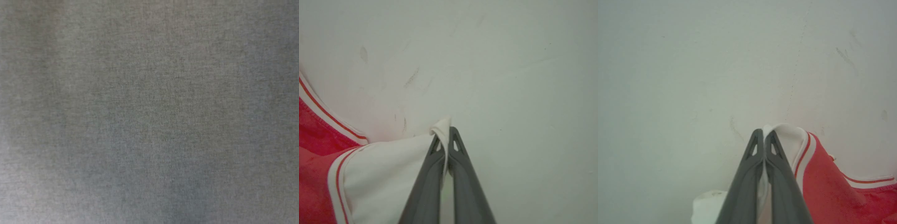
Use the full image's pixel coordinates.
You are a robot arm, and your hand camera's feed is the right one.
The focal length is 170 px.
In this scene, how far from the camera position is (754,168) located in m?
0.072

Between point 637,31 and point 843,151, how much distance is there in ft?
0.841

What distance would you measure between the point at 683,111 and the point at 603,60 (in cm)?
7.9

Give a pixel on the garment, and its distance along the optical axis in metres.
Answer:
[845,205], 0.205 metres

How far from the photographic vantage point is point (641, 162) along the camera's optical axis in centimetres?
17.9

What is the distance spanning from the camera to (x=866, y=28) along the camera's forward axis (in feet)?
0.572

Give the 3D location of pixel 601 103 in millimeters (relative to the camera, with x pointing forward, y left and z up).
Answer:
(163, 131, 8)

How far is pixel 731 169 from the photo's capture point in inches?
7.57

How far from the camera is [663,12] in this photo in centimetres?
15.2

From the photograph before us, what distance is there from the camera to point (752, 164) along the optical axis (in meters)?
0.074

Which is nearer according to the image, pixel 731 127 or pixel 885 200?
pixel 731 127

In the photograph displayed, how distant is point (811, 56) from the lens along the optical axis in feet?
0.572

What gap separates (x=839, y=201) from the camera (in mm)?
204

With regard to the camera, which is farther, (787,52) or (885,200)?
(885,200)

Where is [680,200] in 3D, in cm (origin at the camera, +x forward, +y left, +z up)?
(19.3, 7.4, -9.7)

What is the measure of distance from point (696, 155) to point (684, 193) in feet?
0.153

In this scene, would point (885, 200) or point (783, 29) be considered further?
point (885, 200)

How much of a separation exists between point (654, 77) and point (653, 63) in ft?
0.041
